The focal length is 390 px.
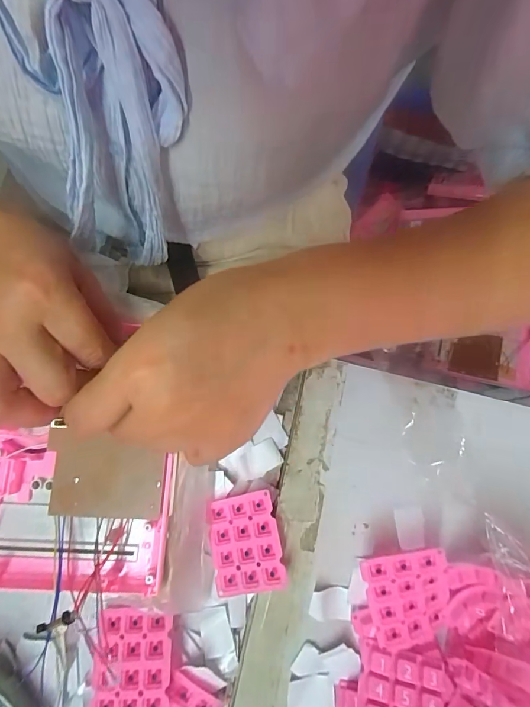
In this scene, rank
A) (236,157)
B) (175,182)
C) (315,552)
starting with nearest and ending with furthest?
(236,157) < (175,182) < (315,552)

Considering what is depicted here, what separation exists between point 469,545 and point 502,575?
2.00 inches

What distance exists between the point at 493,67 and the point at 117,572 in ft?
1.071

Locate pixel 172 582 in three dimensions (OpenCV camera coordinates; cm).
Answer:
(-5.7, 14.0, 23.7)

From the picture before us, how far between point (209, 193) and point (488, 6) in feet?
0.513

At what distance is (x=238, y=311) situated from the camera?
177 mm

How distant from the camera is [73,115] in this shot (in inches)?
7.31

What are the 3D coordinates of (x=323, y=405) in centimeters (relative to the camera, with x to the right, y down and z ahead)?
(4.3, 3.7, 27.9)

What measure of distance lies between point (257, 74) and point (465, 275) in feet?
0.432

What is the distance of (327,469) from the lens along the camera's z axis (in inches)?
10.72

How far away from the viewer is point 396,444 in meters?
0.278

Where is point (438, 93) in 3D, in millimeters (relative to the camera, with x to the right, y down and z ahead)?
(97, -146, 216)

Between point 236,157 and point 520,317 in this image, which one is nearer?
point 520,317

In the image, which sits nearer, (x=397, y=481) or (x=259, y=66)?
(x=259, y=66)

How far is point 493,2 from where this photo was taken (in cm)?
15.5

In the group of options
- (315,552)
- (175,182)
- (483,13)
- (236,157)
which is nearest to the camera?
(483,13)

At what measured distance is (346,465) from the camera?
0.274m

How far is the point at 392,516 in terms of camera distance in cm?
26.7

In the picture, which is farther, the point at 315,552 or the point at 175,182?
the point at 315,552

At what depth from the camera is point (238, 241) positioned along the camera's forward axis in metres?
0.342

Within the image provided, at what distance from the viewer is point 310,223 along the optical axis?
0.373 metres

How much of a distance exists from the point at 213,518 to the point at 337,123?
261 millimetres

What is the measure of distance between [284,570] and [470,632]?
118mm
